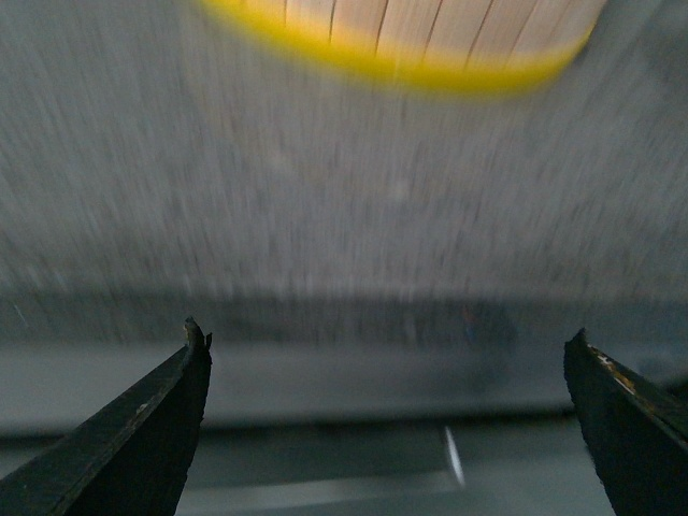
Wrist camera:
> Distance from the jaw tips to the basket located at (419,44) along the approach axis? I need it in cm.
about 11.9 cm
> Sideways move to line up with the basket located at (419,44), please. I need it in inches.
0.9 in right
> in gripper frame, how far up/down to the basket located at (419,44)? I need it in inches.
2.4 in up
